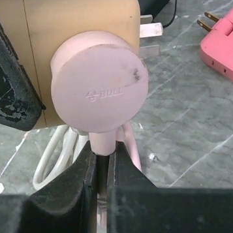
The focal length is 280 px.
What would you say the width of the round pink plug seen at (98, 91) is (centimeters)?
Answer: 3.7 centimeters
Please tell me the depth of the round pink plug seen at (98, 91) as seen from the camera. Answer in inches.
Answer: 3.9 inches
